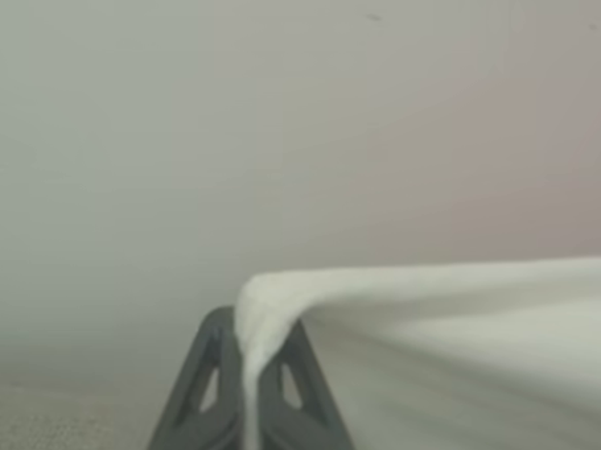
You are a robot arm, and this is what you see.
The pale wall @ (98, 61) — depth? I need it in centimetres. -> 36.4
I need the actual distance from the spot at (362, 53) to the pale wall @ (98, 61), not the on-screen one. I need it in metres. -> 0.146
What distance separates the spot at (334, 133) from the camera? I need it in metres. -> 0.380
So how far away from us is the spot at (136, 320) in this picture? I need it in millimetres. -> 435
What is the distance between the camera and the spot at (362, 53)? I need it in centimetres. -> 36.2
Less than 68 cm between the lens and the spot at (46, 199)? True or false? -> True.
